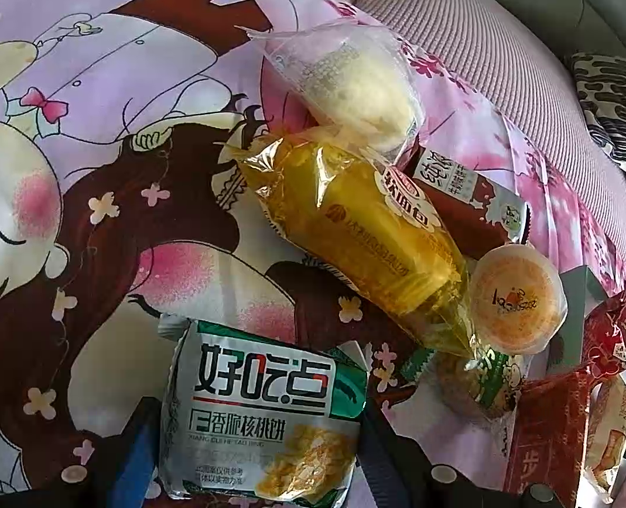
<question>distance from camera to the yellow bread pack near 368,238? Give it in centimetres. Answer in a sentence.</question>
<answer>From the viewpoint of this photo, the yellow bread pack near 368,238 is 11.6 centimetres away.</answer>
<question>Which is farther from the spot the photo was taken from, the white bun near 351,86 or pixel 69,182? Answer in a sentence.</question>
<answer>Between pixel 69,182 and the white bun near 351,86, the one that lies farther from the camera is the white bun near 351,86.</answer>
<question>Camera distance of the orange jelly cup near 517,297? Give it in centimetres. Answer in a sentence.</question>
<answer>The estimated depth of the orange jelly cup near 517,297 from the camera is 14.0 centimetres.</answer>
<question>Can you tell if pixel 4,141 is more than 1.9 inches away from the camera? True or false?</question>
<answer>true</answer>
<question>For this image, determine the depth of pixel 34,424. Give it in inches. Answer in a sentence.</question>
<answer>From where the picture was taken, pixel 34,424 is about 3.3 inches away.</answer>
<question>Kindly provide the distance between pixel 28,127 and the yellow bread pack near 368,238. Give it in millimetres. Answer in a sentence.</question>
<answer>A straight line from pixel 28,127 to the yellow bread pack near 368,238 would be 145 millimetres long.</answer>
